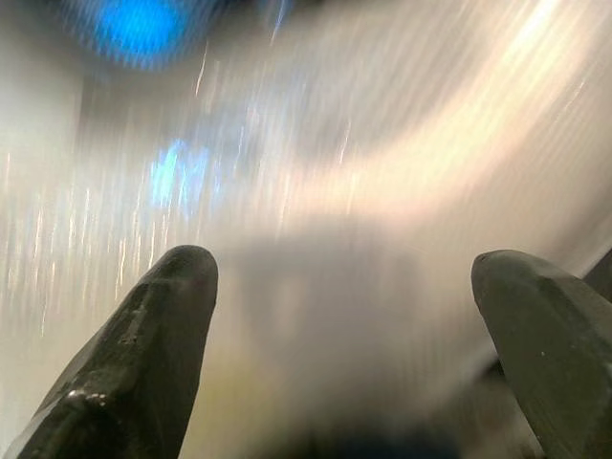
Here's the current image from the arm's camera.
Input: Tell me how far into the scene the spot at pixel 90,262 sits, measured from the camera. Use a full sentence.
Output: The spot at pixel 90,262 sits 197 millimeters from the camera.
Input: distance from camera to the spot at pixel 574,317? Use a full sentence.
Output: The z-distance from the camera to the spot at pixel 574,317 is 67 millimeters.
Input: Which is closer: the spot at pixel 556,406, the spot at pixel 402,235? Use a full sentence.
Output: Between the spot at pixel 556,406 and the spot at pixel 402,235, the lens is nearest to the spot at pixel 556,406.
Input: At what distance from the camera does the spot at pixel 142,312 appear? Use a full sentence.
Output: The camera is separated from the spot at pixel 142,312 by 67 millimeters.
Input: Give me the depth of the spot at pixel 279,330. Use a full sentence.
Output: The range from the camera to the spot at pixel 279,330 is 229 millimeters.
